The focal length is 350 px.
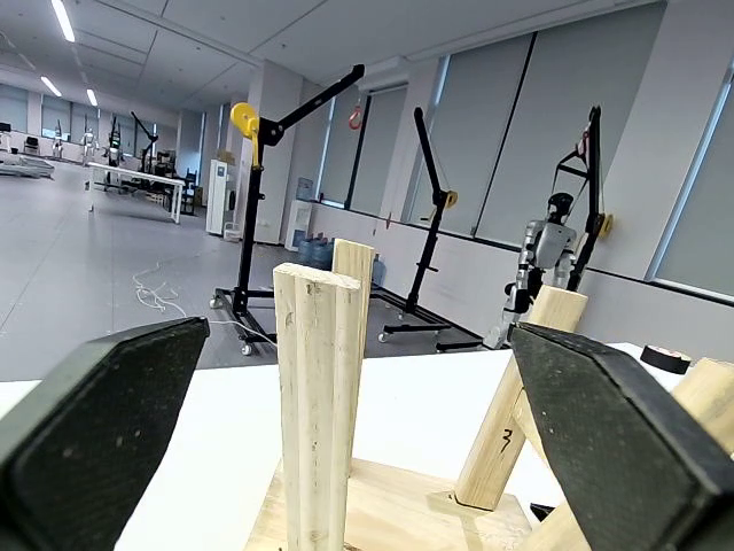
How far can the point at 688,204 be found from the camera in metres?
2.027

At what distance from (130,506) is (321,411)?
0.064m

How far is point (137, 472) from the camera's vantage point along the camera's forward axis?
6.9 cm

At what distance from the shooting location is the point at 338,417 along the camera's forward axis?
0.125 meters

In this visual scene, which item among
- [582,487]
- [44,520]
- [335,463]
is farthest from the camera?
[335,463]

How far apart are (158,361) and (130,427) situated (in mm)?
14

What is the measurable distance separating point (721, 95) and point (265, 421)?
288.9 cm

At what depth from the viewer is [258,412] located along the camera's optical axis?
1.399ft

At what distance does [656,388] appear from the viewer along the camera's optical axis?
0.059 metres

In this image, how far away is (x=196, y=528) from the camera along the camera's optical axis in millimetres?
273

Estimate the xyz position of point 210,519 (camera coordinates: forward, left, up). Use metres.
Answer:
(0.282, 0.126, -0.177)

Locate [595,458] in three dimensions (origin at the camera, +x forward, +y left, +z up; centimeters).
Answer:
(6.3, -4.2, -2.9)

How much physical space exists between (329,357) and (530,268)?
2162mm

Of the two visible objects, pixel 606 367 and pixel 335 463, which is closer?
pixel 606 367

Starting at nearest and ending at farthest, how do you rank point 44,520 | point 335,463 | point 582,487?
point 44,520
point 582,487
point 335,463

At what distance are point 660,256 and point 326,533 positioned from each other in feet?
8.884

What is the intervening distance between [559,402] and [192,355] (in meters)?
0.089

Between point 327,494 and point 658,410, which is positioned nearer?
point 658,410

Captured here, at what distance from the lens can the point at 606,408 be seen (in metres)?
0.061

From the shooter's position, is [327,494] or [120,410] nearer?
[120,410]

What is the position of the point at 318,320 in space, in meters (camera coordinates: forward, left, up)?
(0.104, 0.015, -0.006)

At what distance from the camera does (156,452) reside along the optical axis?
0.076 metres

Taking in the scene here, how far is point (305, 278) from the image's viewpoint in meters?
0.100
